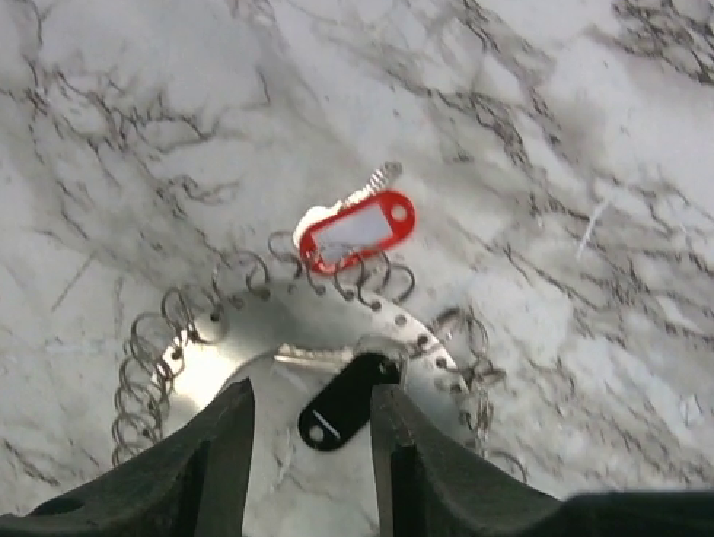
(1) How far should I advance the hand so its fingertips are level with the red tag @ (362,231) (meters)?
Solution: 0.095 meters
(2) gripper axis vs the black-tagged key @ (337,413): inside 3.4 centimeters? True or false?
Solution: False
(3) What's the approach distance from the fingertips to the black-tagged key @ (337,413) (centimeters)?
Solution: 3.6 centimeters
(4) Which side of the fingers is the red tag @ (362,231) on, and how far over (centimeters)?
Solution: 1.8 centimeters to the right
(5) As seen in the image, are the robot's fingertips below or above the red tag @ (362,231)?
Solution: Below
